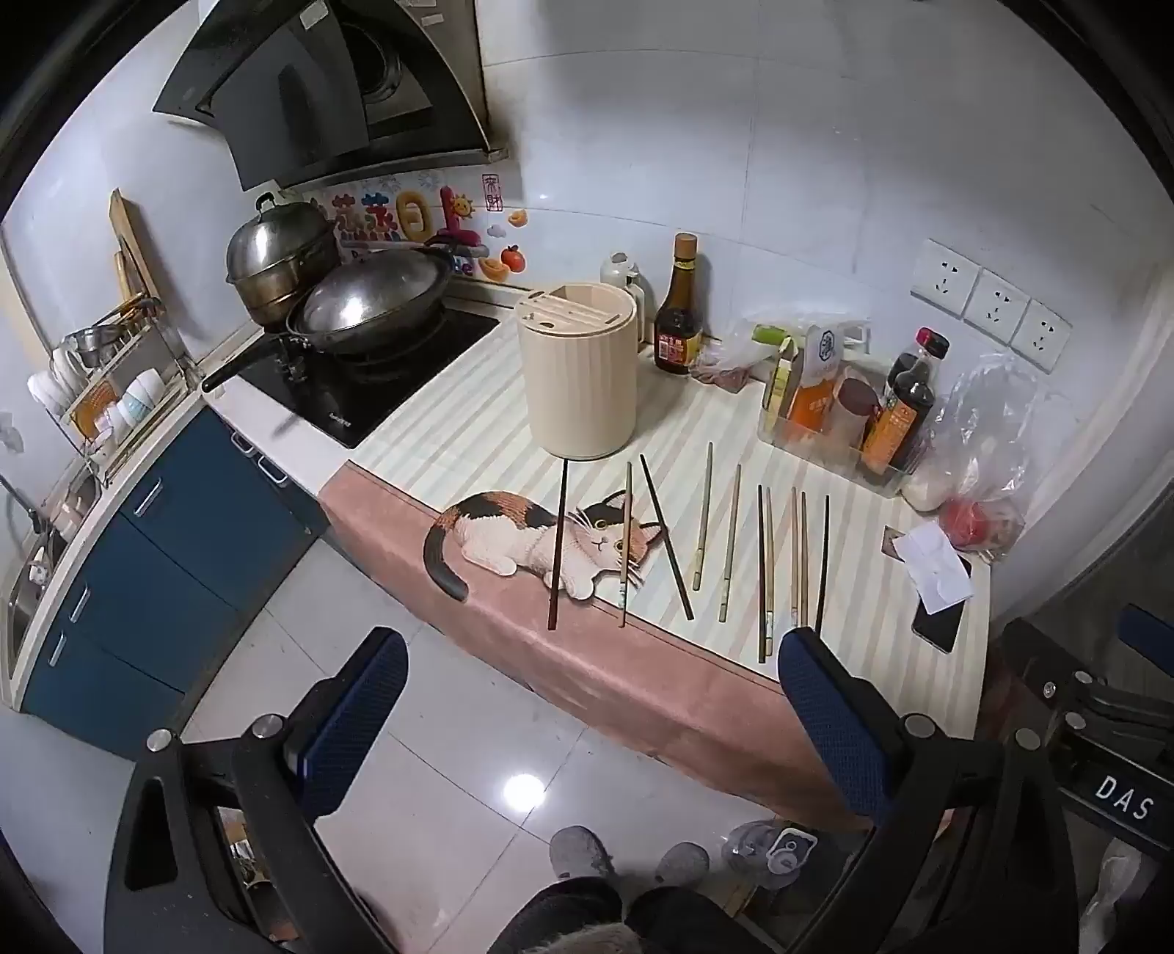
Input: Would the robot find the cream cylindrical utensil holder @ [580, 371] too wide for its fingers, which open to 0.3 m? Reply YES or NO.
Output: NO.
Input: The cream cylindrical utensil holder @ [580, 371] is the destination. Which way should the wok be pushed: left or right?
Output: right
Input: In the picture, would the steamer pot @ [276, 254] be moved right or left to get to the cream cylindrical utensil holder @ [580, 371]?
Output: right
